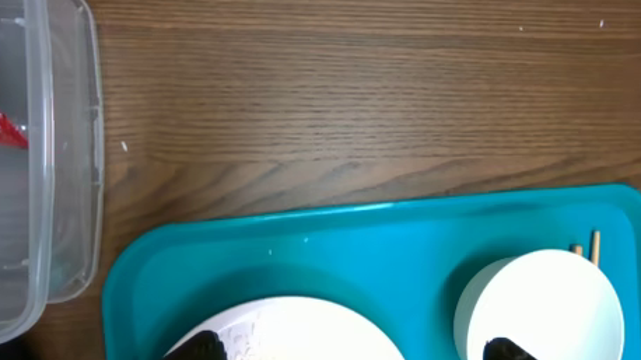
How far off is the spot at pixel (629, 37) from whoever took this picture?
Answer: 0.360 m
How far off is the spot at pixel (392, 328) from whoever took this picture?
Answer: 0.318 m
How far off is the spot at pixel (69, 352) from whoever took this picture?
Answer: 0.289 m
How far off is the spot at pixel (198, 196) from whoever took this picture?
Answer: 0.304 m
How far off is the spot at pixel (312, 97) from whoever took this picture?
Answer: 0.318 m
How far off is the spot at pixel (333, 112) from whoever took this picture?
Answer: 0.320 m
